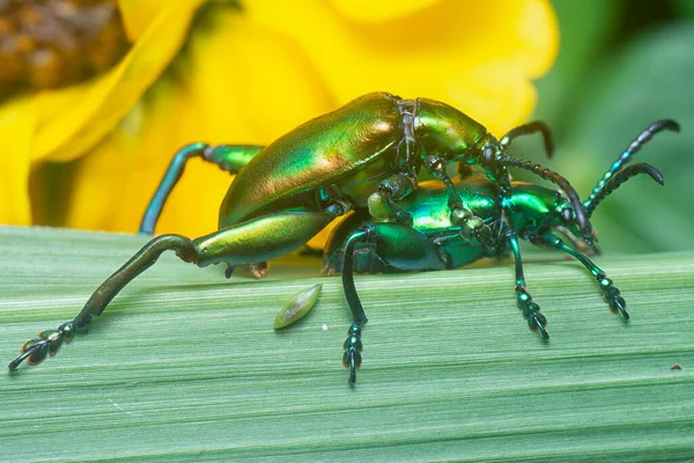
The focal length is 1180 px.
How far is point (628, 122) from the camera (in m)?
0.084
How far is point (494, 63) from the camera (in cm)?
7.9
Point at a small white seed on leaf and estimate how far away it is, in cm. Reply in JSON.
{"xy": [297, 307], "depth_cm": 6.4}
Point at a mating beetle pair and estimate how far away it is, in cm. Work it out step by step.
Position in the image: (375, 204)
Edges: (23, 347), (657, 171)
Apparent size = sqrt((657 - 23)^2 + (347 - 171)^2) = 658 px
Actual size ≈ 4.1 cm
Depth = focal length * actual size / apparent size = 1180 * 4.1 / 658 = 7.4 cm
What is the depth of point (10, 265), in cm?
7.0
